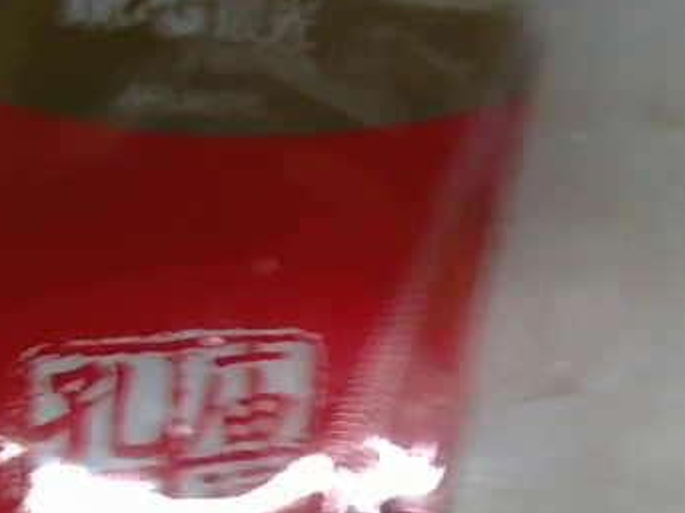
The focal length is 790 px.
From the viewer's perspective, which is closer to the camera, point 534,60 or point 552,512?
point 534,60

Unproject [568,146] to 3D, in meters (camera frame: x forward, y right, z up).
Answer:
(0.111, 0.032, 0.015)

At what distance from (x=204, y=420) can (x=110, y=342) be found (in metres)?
0.02

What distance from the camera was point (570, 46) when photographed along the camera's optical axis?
0.349ft

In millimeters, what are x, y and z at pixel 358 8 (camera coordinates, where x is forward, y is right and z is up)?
(95, 2, 29)

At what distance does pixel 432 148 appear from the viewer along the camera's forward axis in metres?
0.10

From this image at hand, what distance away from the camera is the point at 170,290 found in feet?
0.30

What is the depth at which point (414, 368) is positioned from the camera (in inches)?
4.35

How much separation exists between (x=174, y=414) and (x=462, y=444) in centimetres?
4.8

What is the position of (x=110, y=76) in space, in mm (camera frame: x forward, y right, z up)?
(87, -25, 19)

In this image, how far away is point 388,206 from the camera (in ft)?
0.33

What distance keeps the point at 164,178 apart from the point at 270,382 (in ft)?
0.10

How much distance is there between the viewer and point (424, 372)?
11.2 cm

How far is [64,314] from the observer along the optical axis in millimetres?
88

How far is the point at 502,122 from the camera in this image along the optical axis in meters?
0.11

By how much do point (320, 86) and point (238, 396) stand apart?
0.04m

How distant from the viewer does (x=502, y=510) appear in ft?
0.42

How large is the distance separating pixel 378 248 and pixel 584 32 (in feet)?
0.13

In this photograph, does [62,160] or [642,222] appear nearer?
[62,160]

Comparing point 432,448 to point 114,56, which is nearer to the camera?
point 114,56

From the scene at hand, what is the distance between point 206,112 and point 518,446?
0.07 metres
